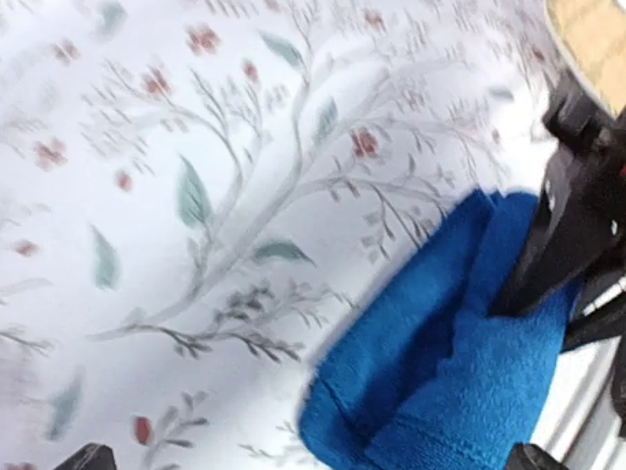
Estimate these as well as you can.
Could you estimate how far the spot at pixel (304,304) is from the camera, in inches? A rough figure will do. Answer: It's about 8 inches away.
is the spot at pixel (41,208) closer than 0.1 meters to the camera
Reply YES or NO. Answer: NO
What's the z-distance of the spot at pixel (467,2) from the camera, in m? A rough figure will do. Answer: Maybe 0.29 meters.
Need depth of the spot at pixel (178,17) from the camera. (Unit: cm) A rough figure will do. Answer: Estimated at 21 centimeters.
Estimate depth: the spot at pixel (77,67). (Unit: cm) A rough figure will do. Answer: 19 centimeters or so.
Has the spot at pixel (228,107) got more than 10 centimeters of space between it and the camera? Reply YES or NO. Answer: YES
